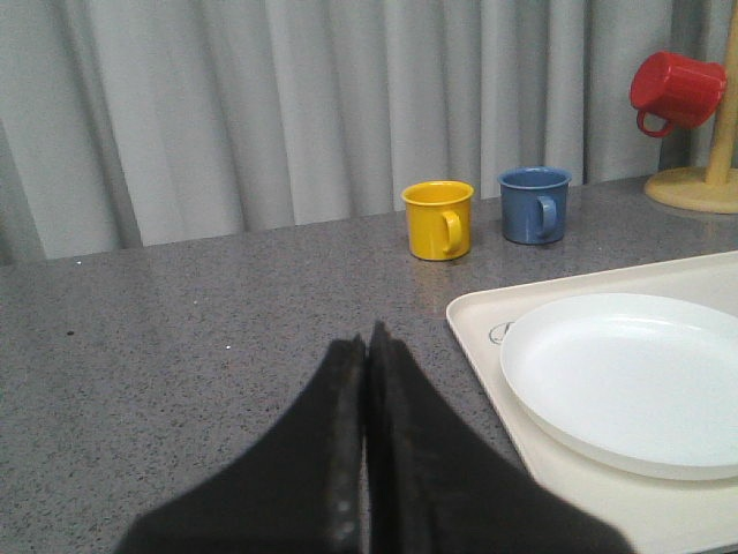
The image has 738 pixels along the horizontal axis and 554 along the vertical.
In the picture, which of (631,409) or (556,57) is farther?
(556,57)

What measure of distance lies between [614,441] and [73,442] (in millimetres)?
358

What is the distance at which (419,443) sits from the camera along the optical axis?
0.08 meters

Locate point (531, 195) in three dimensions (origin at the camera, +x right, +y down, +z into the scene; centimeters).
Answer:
(17.2, -6.0, 60.5)

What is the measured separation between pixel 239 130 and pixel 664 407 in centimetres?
57.3

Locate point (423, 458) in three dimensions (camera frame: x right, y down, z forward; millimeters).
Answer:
(7, 27, 74)

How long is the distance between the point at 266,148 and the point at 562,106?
15.78 inches

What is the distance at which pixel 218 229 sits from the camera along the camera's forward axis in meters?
0.76

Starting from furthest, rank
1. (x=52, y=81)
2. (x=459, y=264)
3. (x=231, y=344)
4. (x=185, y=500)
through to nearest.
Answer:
1. (x=52, y=81)
2. (x=459, y=264)
3. (x=231, y=344)
4. (x=185, y=500)

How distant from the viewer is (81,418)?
1.380 ft

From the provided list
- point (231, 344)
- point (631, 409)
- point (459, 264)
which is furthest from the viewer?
point (459, 264)

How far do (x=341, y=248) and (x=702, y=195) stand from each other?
0.44 m

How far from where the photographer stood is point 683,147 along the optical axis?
81.3cm

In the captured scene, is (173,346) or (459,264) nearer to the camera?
(173,346)

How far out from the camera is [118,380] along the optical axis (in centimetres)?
46.2

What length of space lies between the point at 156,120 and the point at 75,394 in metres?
0.36

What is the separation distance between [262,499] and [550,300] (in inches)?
18.71

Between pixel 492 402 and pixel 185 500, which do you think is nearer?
pixel 185 500

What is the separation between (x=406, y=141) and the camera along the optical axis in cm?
75.7

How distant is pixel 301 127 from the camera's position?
0.73 m

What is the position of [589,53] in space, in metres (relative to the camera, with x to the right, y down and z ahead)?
(0.297, -0.267, 0.770)

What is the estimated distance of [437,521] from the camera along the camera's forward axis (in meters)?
0.06

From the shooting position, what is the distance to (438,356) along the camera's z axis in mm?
449
